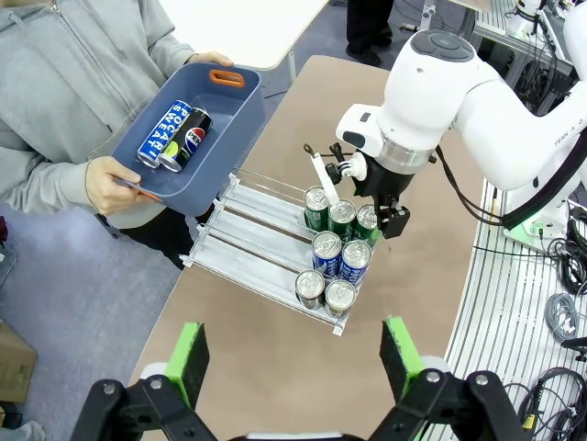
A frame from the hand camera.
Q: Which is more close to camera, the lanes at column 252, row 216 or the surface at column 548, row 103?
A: The lanes at column 252, row 216
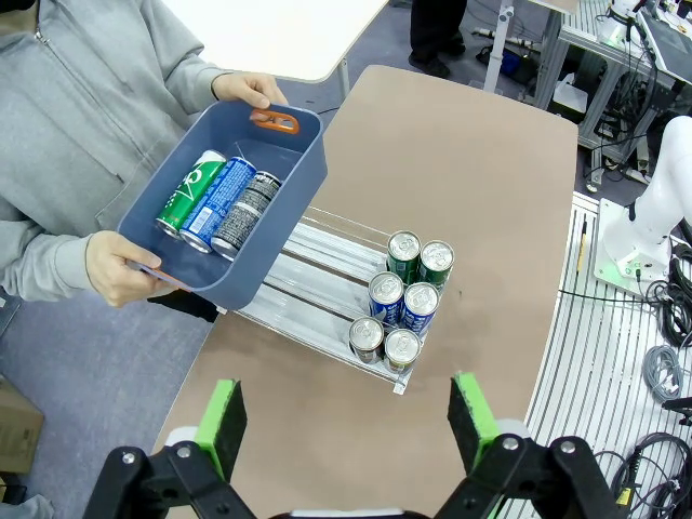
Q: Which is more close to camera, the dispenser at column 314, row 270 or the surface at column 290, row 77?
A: The dispenser at column 314, row 270
